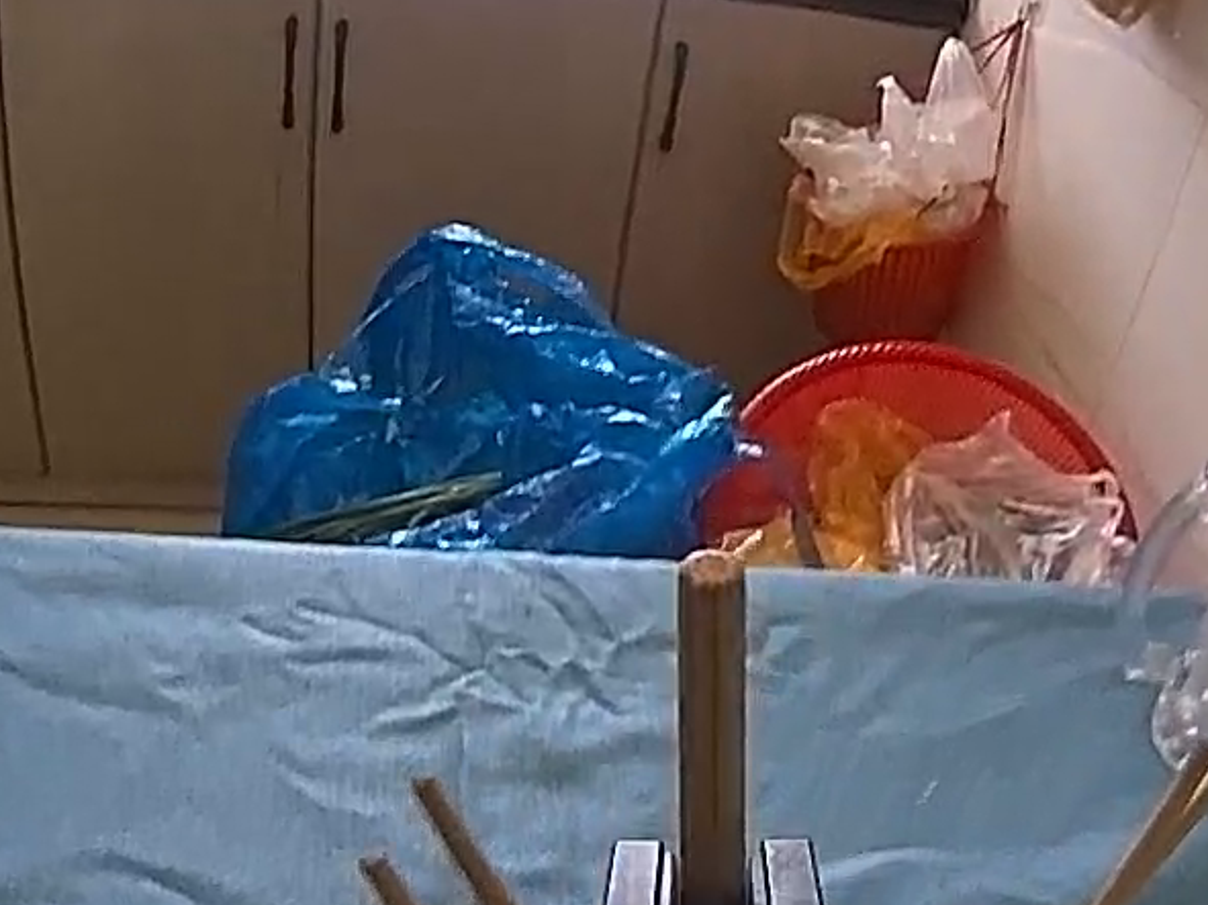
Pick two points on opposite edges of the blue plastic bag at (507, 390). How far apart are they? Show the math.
Actual size ≈ 29.2 cm
Opposite edges: (300, 376), (732, 406)
Apparent size = √((732 - 300)² + (406 - 376)²) = 433 px
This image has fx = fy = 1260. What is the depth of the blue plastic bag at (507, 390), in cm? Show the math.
Depth = focal length × actual size / apparent size = 1260 × 29.2 / 433 = 85.0 cm
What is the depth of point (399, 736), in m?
0.470
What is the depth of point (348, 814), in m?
0.438
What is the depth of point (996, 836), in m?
0.491
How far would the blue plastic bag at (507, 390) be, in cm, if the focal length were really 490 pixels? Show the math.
Depth = focal length × actual size / apparent size = 490 × 29.2 / 433 = 33.0 cm
